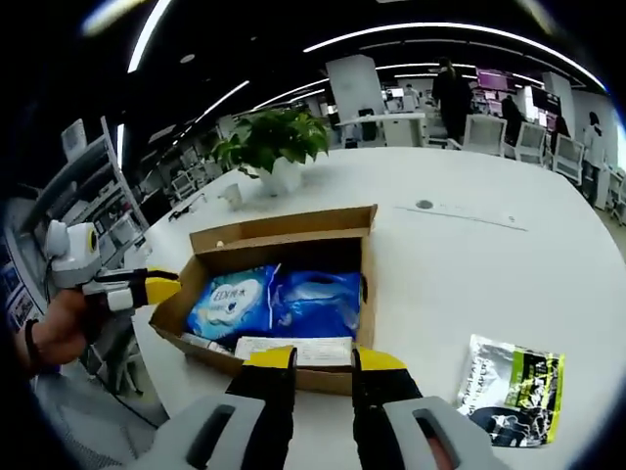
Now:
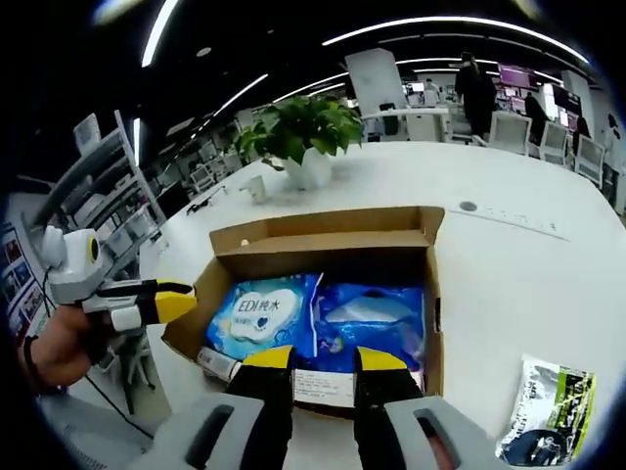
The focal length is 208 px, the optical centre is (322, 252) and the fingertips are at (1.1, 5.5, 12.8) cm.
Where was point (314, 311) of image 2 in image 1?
[273, 295]
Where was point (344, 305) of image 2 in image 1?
[295, 288]
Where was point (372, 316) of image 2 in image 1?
[315, 295]
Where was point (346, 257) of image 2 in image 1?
[300, 249]
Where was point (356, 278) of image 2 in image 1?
[308, 267]
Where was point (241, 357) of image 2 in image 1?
[214, 338]
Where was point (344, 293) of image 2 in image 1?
[296, 278]
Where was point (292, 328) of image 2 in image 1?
[256, 309]
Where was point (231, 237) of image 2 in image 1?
[208, 238]
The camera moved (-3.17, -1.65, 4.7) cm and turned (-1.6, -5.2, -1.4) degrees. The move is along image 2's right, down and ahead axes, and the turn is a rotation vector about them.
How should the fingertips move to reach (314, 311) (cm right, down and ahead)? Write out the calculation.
Same point in image 1: (273, 295)
Lens distortion: small
With the camera's turn undone = (273, 295) rotated by (1.6, 5.2, 1.4) degrees = (292, 287)
Disparity in y = 287 - 311 = -24 px
Pixels from centre = 287 - 252 = 35 px
Depth = (focal length * move down - pixels from centre * move ahead) / disparity = (208 * (-1.65) - 35 * 4.7) / (-24) = (-343.2 - 164.5) / (-24) = -507.7 / (-24) = 21.2 cm
Right of the camera ≈ -0.8 cm
Down from the camera ≈ 6.2 cm
From the fingertips = (right, down, depth) - fingertips = (-0.8, 6.2, 21.2) - (1.1, 5.5, 12.8) = (-1.9, 0.7, 8.4) cm
Is that point where the fingertips would close? no
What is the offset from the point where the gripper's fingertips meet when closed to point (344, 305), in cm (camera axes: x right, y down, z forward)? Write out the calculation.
Same point in image 1: (295, 288)
Lens distortion: small
With the camera's turn undone = (295, 288) rotated by (1.6, 5.2, 1.4) degrees = (313, 281)
Disparity in x = 313 - 344 = -31 px
Pixels from centre = 313 - 322 = -9 px
Depth = (focal length * move right - pixels from centre * move ahead) / disparity = (208 * (-3.17) - (-9) * 4.7) / (-31) = (-659.36 - (-42.3)) / (-31) = -617.06 / (-31) = 19.9 cm
Right of the camera ≈ 2.2 cm
Down from the camera ≈ 5.3 cm
From the fingertips = (right, down, depth) - fingertips = (2.2, 5.3, 19.9) - (1.1, 5.5, 12.8) = (1.1, -0.2, 7.1) cm
Is that point where the fingertips would close? no
